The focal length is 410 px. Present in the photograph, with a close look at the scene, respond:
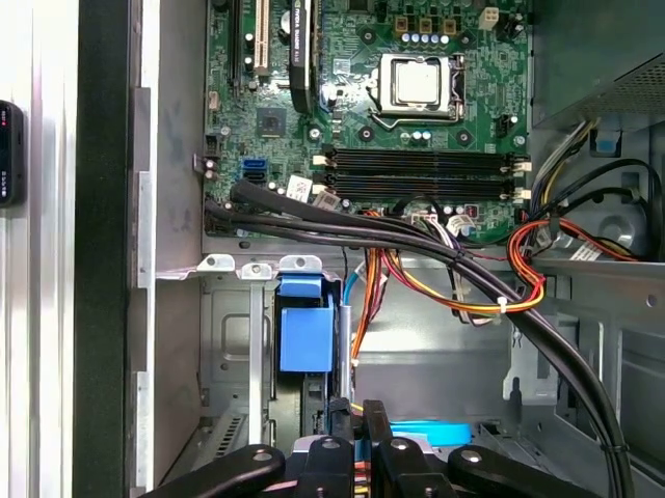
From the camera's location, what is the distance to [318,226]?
0.239 m

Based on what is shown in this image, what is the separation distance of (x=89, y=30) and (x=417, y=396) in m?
0.310

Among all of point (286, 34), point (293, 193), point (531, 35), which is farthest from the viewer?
point (531, 35)

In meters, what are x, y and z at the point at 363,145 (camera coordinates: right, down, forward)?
(0.023, -0.082, 0.312)

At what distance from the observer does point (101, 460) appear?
0.148 m

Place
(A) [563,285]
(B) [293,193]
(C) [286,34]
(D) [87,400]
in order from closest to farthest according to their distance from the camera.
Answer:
(D) [87,400] → (B) [293,193] → (A) [563,285] → (C) [286,34]

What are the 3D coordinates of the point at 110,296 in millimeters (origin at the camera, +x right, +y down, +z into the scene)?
(-81, 15, 149)

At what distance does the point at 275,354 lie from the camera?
173 millimetres

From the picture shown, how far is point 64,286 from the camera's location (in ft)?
1.047

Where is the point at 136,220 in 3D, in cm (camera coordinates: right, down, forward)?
(-7.4, -1.3, 15.5)

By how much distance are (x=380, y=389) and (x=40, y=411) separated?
0.269m

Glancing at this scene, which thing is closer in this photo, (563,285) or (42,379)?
(563,285)

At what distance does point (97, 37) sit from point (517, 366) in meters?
0.289

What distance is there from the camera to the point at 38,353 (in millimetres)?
319

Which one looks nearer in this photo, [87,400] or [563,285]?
[87,400]

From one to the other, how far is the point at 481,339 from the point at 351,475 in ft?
0.870

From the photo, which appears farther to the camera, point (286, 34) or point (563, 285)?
point (286, 34)

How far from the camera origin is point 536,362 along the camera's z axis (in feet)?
0.898

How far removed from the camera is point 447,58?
309mm

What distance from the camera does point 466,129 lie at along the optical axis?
0.315 m

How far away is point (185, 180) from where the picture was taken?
0.269 m

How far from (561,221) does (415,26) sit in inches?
7.14
